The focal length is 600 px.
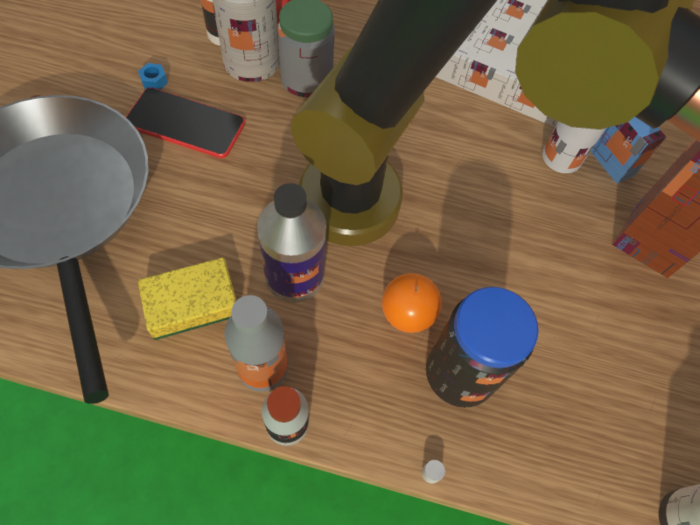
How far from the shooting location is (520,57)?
1.384 feet

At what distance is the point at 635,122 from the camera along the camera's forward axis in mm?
723

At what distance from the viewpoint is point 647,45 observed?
0.368 meters

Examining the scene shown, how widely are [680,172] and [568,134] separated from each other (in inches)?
6.03

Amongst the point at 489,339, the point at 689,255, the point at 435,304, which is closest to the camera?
the point at 489,339

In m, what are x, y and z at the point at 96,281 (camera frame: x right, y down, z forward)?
(-0.287, 0.021, 0.678)

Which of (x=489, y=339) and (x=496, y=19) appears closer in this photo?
(x=489, y=339)

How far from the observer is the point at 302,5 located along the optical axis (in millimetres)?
741

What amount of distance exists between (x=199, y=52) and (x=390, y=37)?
1.576 ft

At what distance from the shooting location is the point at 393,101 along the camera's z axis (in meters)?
0.512

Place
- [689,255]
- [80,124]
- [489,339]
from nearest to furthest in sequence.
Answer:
[489,339], [689,255], [80,124]

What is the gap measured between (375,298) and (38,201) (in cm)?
41.9

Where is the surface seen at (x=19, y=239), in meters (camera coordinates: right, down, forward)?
(-0.382, -0.027, 0.692)

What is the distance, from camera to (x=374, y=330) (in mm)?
670

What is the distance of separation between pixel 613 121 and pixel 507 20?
479 mm

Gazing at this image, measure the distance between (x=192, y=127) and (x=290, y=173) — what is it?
0.143 metres

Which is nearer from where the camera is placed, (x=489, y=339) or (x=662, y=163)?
(x=489, y=339)

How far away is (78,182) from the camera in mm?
731

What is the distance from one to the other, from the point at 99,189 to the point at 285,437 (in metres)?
0.388

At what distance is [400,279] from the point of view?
0.643 metres

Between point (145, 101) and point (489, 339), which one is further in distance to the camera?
point (145, 101)

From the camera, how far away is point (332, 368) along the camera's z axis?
2.123ft

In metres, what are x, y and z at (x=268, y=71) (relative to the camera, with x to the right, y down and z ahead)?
(-0.111, -0.260, 0.813)
